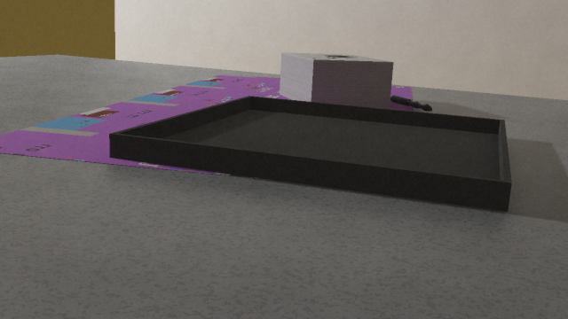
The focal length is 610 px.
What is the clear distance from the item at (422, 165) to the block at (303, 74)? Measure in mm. 71
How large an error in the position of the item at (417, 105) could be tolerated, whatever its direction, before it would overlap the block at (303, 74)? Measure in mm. 31
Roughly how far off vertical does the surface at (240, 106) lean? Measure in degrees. 1
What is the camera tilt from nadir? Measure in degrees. 77
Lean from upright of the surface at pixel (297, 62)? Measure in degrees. 0
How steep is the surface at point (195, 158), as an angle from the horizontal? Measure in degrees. 90
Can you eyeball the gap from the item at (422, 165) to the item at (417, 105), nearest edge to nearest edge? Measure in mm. 132
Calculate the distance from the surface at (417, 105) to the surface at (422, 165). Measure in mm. 333
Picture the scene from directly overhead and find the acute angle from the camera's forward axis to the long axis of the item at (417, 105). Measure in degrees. 22
